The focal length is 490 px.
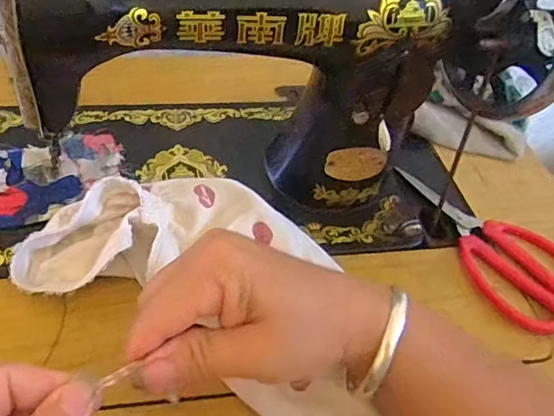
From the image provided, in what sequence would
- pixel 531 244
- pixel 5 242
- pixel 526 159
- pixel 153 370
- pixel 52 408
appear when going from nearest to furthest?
1. pixel 52 408
2. pixel 153 370
3. pixel 5 242
4. pixel 531 244
5. pixel 526 159

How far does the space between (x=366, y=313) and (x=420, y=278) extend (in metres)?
0.158

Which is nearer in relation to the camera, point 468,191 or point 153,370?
point 153,370

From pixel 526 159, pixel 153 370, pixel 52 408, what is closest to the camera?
pixel 52 408

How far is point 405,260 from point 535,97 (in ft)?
0.469

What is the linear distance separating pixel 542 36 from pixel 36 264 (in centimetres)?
33.6

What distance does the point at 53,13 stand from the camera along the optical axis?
0.252 meters

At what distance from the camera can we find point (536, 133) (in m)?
1.113

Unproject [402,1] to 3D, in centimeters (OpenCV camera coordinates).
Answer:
(7.1, -12.0, 28.5)

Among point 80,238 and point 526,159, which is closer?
point 80,238

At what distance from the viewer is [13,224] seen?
0.335m

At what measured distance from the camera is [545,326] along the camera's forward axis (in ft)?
1.210

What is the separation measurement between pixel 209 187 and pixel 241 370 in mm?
160

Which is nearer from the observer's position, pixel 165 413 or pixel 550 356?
pixel 165 413

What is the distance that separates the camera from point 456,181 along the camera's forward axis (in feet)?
1.490

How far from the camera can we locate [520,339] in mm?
362

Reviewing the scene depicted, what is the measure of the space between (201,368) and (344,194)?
216mm

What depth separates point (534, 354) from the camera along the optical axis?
357 millimetres

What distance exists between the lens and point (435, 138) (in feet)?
1.606

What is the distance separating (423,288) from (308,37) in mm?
202

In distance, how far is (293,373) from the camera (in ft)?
0.719

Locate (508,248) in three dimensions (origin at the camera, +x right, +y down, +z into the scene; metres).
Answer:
(0.176, 0.029, 0.412)

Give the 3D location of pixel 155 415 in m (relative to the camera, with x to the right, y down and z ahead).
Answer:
(-0.071, 0.119, 0.286)
